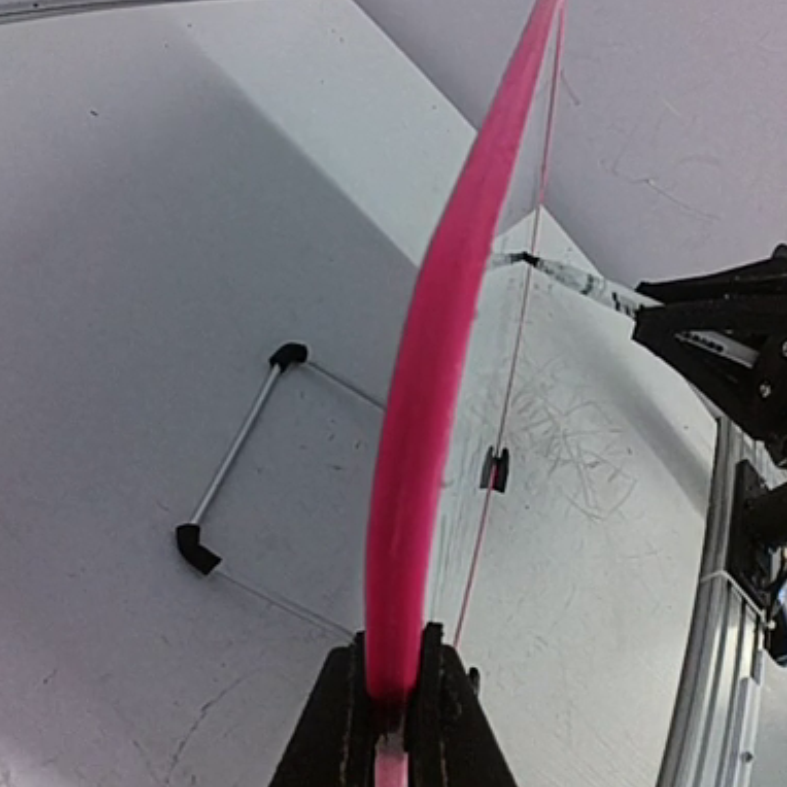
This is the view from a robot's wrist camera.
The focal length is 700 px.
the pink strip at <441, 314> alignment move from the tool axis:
0 cm right, 6 cm up
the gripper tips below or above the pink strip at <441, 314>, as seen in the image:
below
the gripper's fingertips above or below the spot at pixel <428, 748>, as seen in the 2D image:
above
